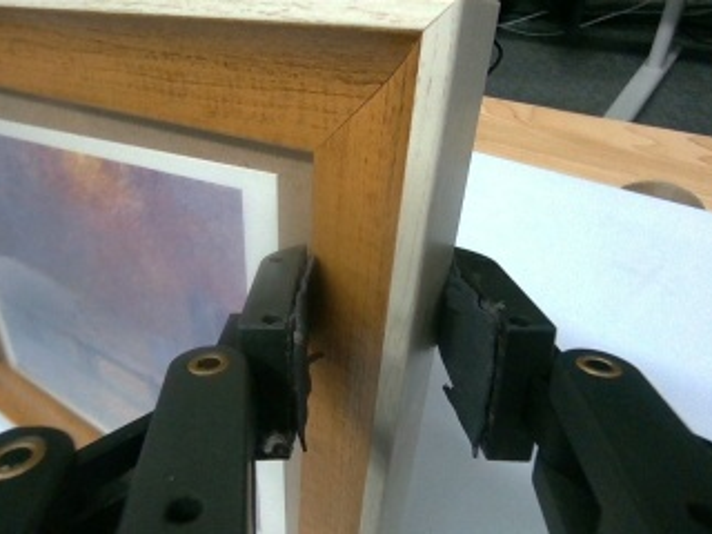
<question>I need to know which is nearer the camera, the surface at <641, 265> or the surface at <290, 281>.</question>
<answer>The surface at <290, 281></answer>
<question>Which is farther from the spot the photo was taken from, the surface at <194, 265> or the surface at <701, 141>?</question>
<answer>The surface at <701, 141></answer>
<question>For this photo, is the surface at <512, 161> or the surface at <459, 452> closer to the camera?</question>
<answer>The surface at <459, 452></answer>
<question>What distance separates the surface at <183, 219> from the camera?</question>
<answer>About 12.3 cm</answer>
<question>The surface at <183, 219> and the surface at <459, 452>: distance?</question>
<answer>About 15.5 cm</answer>
